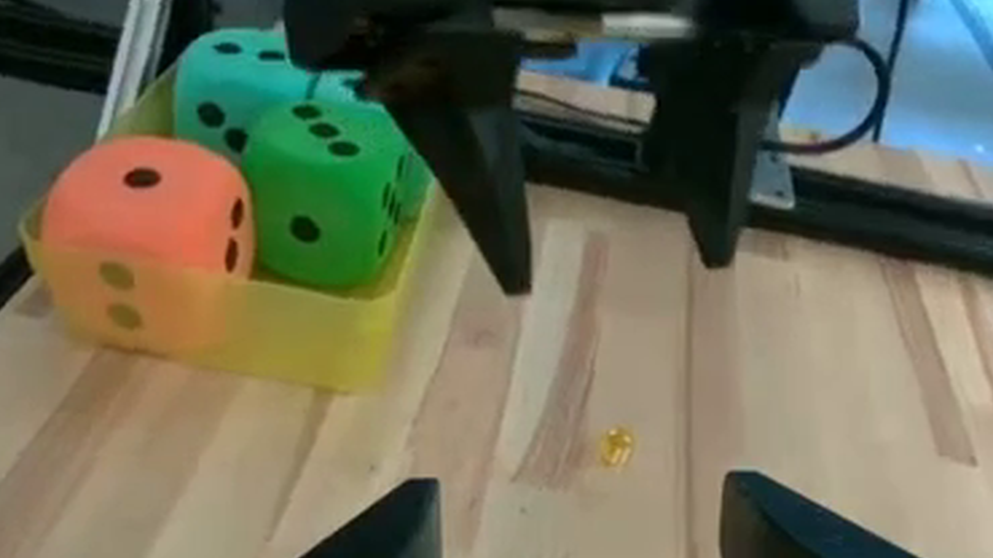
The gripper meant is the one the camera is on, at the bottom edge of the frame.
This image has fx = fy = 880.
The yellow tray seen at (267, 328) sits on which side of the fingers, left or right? left
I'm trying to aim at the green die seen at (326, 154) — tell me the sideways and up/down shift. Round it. left: 4 in, up: 0 in
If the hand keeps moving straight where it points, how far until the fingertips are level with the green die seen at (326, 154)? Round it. around 15 in
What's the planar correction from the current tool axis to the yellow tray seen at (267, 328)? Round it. left: 5 in, down: 3 in
